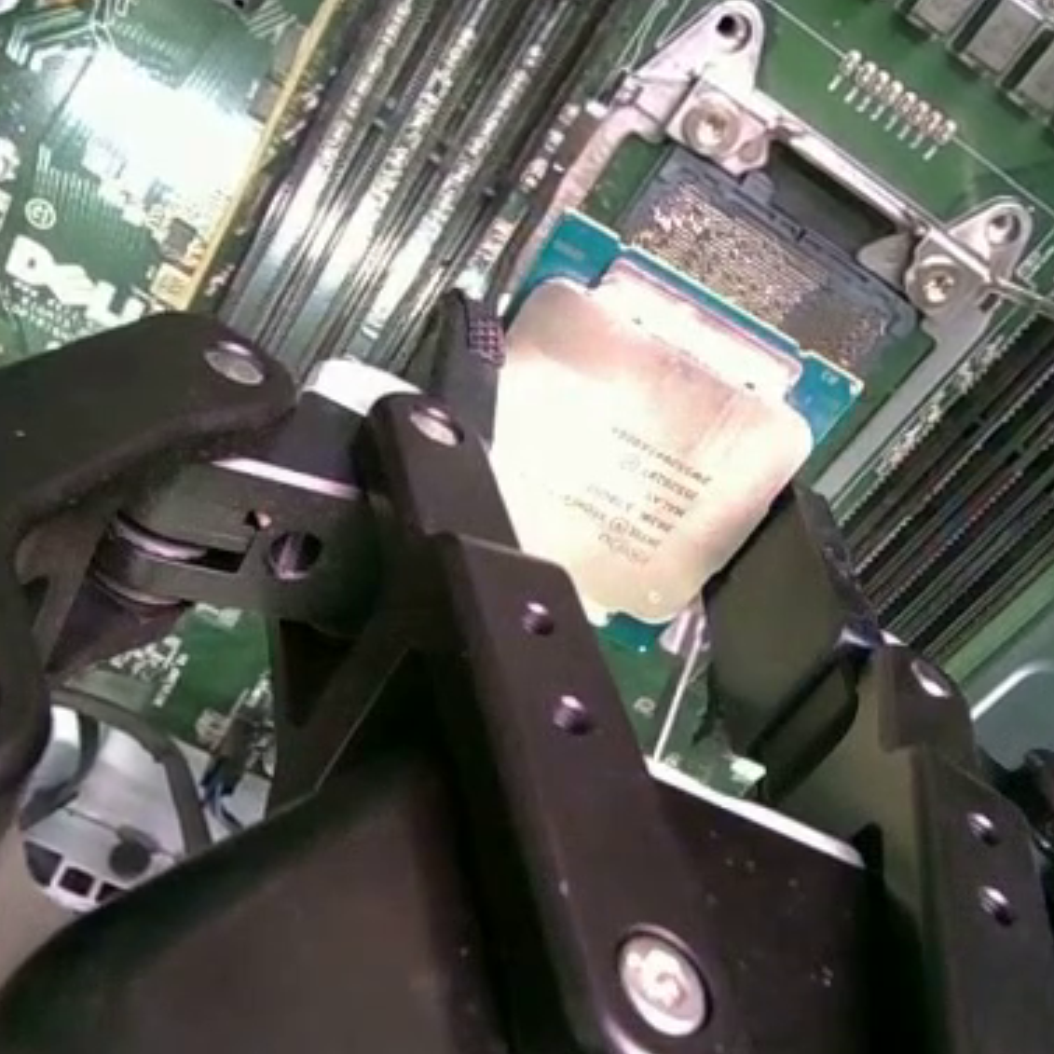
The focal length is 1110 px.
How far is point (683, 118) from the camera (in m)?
0.172
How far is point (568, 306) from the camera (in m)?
0.141
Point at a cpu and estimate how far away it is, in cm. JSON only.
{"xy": [655, 443], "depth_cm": 15.0}
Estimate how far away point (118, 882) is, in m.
0.295
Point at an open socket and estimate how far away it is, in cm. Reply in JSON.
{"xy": [767, 247], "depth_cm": 18.6}
